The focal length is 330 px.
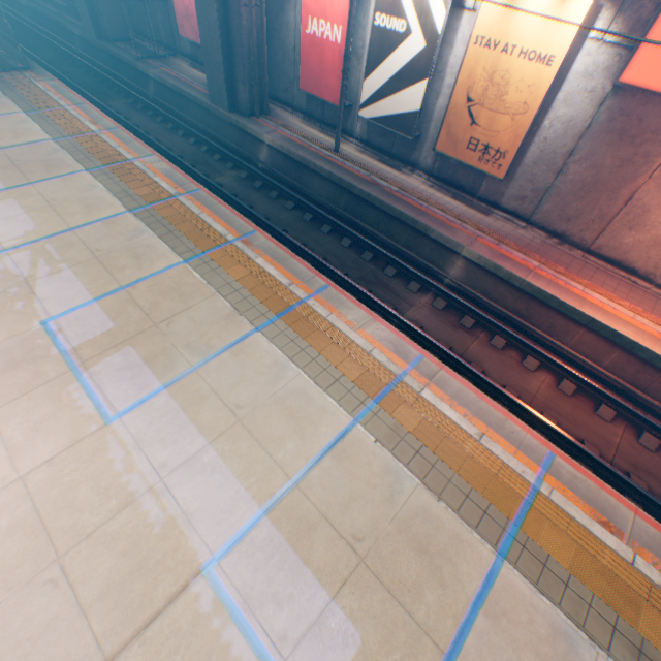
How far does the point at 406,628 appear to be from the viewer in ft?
14.7

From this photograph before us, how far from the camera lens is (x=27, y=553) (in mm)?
4574

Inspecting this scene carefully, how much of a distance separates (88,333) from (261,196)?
8.81 meters

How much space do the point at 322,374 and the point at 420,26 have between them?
11063mm

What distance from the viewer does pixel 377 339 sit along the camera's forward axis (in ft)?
25.3

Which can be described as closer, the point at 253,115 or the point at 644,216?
the point at 644,216

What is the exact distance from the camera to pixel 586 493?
19.4 feet

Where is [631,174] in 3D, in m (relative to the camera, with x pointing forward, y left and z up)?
(9.00, -8.20, 4.26)

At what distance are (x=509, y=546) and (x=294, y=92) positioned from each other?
18.4m

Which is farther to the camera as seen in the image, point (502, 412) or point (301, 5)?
point (301, 5)

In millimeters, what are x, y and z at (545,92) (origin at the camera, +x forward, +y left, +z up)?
(8859, -5772, 6382)

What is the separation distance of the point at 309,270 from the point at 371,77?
327 inches

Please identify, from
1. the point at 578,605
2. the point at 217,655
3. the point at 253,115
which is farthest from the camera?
the point at 253,115

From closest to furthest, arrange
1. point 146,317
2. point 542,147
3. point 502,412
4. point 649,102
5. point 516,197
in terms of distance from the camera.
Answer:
point 502,412 < point 146,317 < point 649,102 < point 542,147 < point 516,197

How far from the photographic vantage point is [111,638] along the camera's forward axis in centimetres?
413

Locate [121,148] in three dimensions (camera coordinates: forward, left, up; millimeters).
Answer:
(12273, 7767, 6770)

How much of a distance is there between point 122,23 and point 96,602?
97.1 feet

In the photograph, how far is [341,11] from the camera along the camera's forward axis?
11508 millimetres

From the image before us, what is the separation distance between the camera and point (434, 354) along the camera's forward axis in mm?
8938

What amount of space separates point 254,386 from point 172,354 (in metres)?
1.87

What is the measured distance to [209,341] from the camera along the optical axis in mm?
7133

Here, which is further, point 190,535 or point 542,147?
point 542,147

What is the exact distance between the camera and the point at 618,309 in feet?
30.4
